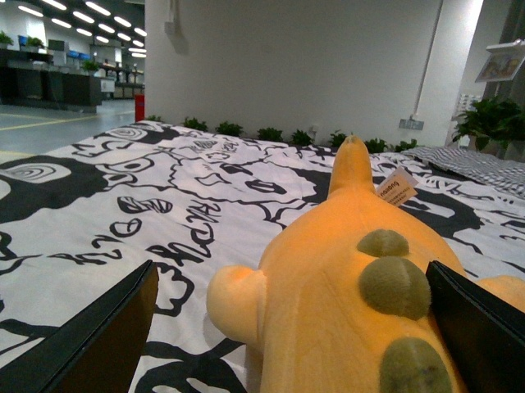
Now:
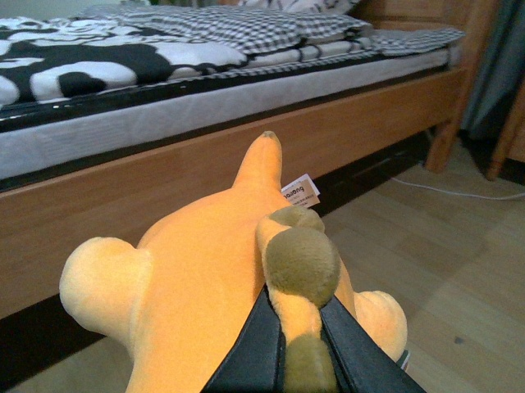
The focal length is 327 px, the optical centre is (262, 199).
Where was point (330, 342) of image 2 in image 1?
on the gripper
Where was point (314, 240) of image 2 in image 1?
moved
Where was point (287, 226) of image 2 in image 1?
moved
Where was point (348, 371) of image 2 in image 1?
on the gripper
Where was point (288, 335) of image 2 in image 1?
moved
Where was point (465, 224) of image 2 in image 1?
out of view
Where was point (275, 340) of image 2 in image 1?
on the gripper
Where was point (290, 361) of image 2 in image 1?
moved
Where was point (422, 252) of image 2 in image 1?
out of view
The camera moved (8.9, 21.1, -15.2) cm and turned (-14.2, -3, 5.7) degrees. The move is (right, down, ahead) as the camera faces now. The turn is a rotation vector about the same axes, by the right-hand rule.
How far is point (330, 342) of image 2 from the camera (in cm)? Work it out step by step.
In image 1: it moves with the camera, so can't triangulate
Depth by eye ≈ 6.8 cm
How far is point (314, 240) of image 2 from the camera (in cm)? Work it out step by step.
In image 1: it moved, so can't triangulate
Depth by eye ≈ 8.2 cm
